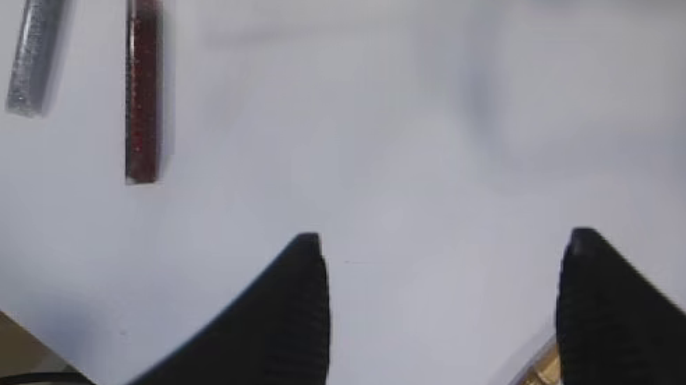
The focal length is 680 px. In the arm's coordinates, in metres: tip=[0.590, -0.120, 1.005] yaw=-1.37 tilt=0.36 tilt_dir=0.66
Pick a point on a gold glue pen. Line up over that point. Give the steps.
Gold glue pen: at (541, 377)
Where the gripper would land: (503, 111)
Gap right in the image: about 0.020 m
Gap up in the image: about -0.121 m
Image right, in the arm's axes = (cos(yaw), sin(yaw)) = (cos(-1.37), sin(-1.37)) = (0.199, -0.980)
Image up, in the arm's axes = (-sin(yaw), cos(yaw)) = (0.980, 0.199)
Move = gap right * image right + gap up * image up = 0.020 * (0.199, -0.980) + (-0.121) * (0.980, 0.199) = (-0.115, -0.044) m
Target = tip + move = (0.590, -0.120) + (-0.115, -0.044) = (0.475, -0.164) m
Length of the move = sqrt((-0.115)^2 + (-0.044)^2) = 0.123 m
Already lined up (within 0.02 m)? 0.123 >= 0.02, so no
